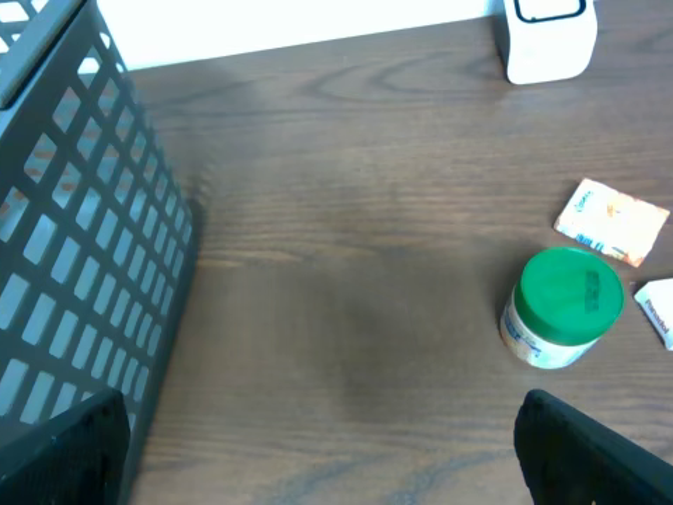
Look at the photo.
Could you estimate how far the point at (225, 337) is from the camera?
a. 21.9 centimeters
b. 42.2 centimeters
b.
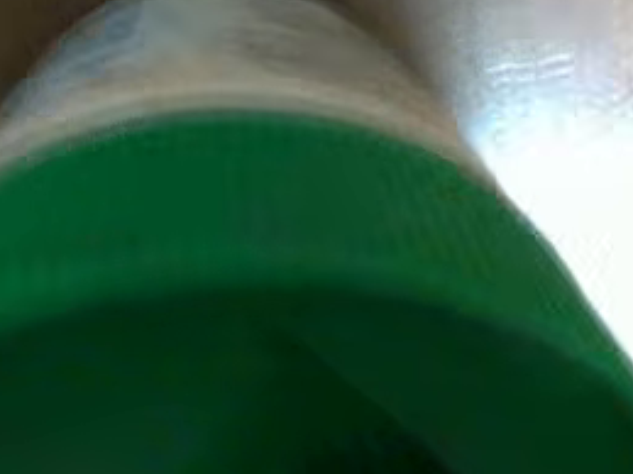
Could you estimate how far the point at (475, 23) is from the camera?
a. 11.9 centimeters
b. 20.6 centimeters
a.
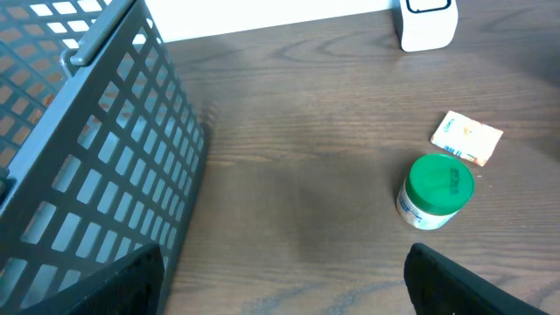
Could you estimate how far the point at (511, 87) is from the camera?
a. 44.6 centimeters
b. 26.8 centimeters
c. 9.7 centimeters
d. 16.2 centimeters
a.
